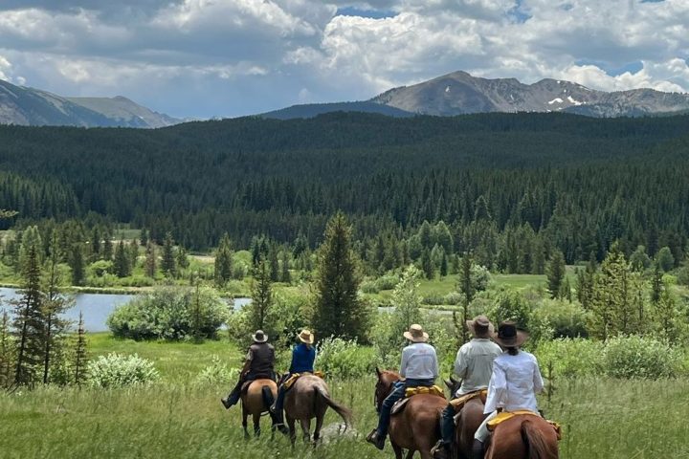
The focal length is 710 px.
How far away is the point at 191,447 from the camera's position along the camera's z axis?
1429 cm

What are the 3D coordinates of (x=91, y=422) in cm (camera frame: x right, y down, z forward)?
(-614, 468, 1725)

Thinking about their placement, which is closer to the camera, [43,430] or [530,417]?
[530,417]

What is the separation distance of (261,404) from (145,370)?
69.2 feet

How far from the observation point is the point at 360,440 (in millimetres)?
17562

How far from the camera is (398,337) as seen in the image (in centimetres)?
5009

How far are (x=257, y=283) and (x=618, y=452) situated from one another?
42.9m

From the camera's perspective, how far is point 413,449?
49.4 feet

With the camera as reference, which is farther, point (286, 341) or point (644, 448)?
point (286, 341)

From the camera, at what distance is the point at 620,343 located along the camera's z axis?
38.2 meters

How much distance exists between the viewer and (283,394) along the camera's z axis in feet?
58.9

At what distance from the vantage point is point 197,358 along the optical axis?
69.9 m

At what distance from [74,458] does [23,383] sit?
27.9m

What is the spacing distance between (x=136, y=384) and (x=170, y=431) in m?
12.6

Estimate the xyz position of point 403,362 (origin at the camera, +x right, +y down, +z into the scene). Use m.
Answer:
(1.28, 2.91, 15.52)

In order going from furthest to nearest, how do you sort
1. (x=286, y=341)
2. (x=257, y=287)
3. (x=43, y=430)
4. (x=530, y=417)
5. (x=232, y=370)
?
1. (x=286, y=341)
2. (x=257, y=287)
3. (x=232, y=370)
4. (x=43, y=430)
5. (x=530, y=417)

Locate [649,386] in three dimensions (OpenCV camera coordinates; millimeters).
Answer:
(11109, 5738, 25922)

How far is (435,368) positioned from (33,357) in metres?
37.1

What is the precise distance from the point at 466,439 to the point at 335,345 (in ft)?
108

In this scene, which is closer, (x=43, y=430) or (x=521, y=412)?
(x=521, y=412)

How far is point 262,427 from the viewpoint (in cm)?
1961

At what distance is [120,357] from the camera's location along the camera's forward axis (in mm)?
38812

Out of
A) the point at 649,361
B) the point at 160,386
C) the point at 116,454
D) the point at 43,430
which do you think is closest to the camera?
the point at 116,454
